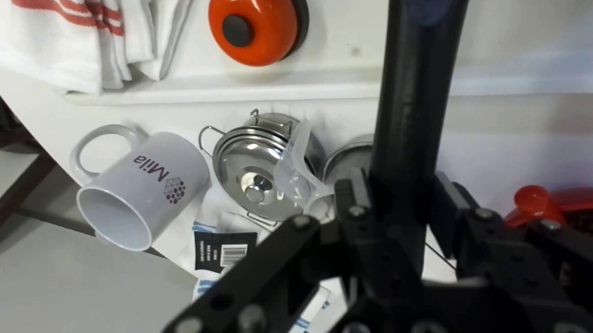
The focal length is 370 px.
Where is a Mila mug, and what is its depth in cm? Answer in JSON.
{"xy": [158, 179], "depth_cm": 34.4}
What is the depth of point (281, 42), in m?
0.262
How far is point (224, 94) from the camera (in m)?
0.317
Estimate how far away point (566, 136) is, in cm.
26.2
